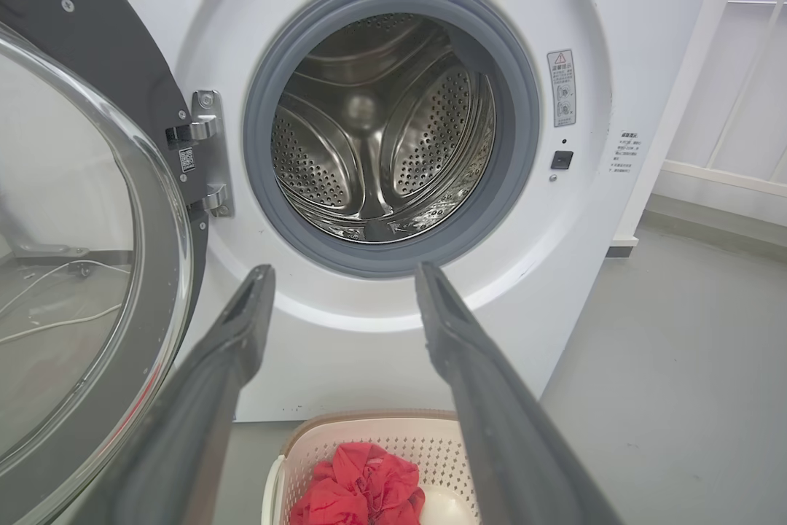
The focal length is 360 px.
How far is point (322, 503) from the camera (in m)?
0.416
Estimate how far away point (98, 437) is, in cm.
26.9
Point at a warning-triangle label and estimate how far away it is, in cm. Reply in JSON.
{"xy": [562, 88], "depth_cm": 39.1}
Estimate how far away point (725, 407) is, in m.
0.693
